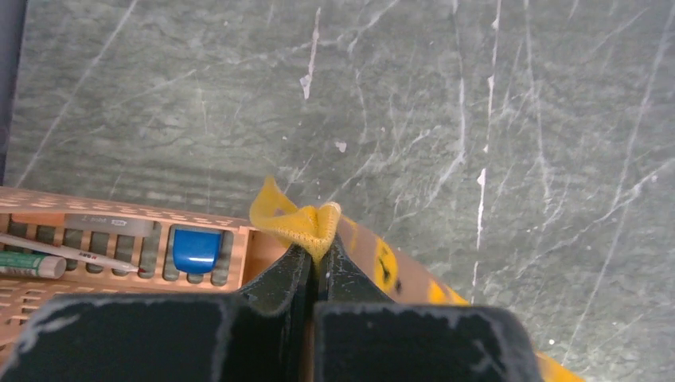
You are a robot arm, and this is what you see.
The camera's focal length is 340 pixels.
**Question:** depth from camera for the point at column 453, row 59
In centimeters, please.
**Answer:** roughly 41.4cm

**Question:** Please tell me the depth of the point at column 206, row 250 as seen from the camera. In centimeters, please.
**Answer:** roughly 33.4cm

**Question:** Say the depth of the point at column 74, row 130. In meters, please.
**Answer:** roughly 0.338m

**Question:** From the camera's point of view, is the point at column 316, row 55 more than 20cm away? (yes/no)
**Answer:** yes

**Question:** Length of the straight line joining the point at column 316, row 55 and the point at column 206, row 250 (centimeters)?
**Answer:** roughly 23.9cm

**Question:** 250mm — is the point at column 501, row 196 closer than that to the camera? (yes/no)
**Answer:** no

